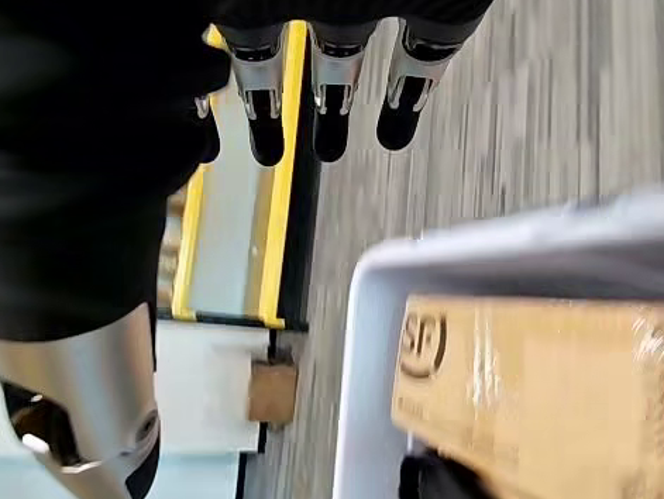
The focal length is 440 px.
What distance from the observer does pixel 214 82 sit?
0.203ft

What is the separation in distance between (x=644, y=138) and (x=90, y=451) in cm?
64.4

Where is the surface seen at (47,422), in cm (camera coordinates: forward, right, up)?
(7.4, -4.8, -2.9)

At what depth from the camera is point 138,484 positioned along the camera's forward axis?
3.59 inches

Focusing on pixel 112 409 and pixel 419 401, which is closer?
pixel 112 409

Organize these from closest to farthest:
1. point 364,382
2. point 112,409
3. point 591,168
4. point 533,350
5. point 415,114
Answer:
1. point 112,409
2. point 415,114
3. point 533,350
4. point 364,382
5. point 591,168

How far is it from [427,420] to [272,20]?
13.52 inches

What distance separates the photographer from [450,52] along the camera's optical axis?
12.3cm

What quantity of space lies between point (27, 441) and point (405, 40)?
124mm

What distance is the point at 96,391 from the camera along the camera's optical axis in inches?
2.87

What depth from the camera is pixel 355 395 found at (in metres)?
0.426

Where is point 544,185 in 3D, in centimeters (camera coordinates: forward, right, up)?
(67.7, 31.8, 9.6)

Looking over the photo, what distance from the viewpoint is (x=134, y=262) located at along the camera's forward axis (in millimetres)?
64

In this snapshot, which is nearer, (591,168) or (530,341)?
(530,341)

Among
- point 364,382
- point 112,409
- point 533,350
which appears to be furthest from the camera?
point 364,382

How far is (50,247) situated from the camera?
0.056 m

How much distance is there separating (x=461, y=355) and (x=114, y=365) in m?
0.302

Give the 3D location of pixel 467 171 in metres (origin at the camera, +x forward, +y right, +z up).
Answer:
(0.835, 0.252, 0.146)

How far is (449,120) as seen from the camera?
889 millimetres

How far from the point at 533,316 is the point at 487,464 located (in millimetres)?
107

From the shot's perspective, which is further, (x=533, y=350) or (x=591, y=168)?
(x=591, y=168)

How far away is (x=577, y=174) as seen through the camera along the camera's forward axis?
62.9 centimetres
